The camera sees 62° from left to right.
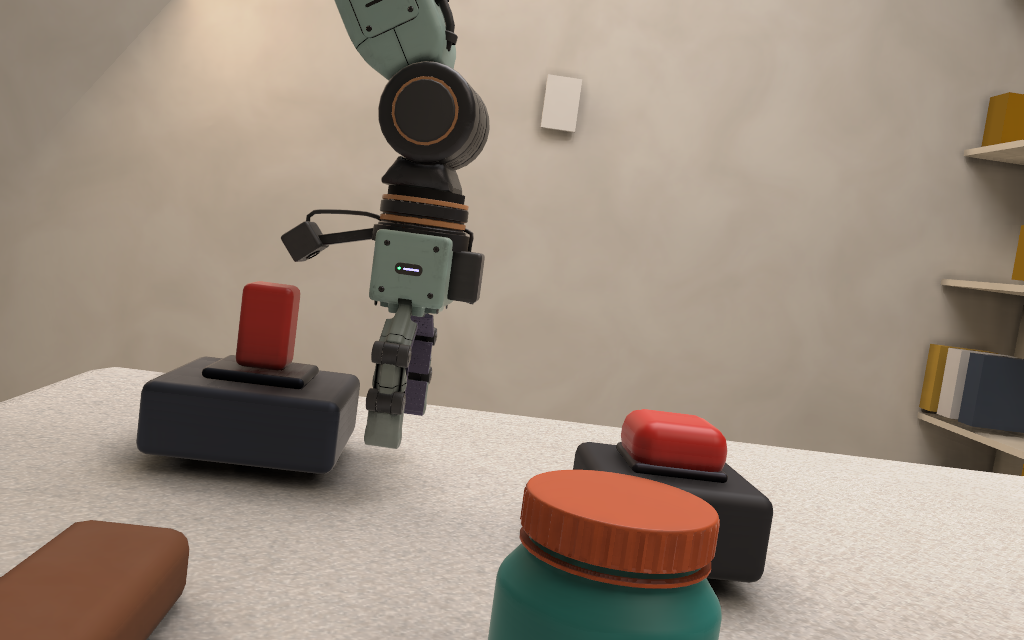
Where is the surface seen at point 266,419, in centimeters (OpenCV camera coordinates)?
(-16.1, 6.5, 56.2)

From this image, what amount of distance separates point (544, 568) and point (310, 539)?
0.736 ft

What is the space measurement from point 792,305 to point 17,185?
8.990 feet

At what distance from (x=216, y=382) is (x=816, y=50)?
294.9cm

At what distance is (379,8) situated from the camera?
0.590 metres

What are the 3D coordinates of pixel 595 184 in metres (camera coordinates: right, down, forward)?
(0.296, -0.480, 3.040)

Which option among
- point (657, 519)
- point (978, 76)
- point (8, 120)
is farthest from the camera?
point (978, 76)

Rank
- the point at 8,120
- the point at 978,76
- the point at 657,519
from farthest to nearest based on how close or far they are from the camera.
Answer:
the point at 978,76 > the point at 8,120 > the point at 657,519

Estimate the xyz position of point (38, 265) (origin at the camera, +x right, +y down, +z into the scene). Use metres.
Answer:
(-1.626, -0.187, 2.948)

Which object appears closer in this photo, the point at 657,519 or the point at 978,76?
the point at 657,519

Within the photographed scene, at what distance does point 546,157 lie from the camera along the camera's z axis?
302.1 centimetres

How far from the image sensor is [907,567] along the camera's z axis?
0.578m

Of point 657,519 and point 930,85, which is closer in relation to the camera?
point 657,519

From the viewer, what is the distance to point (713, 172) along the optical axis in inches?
120.56

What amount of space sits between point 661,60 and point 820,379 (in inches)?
50.86

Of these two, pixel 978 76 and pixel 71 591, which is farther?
pixel 978 76

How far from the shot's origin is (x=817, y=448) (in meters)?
3.182

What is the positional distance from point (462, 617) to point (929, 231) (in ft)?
10.384

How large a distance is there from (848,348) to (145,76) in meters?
2.659

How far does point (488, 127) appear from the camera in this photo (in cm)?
63.8

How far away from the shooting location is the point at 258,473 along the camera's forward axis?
1.941ft

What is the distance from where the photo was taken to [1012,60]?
3.091 metres

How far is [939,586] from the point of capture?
54.8 centimetres
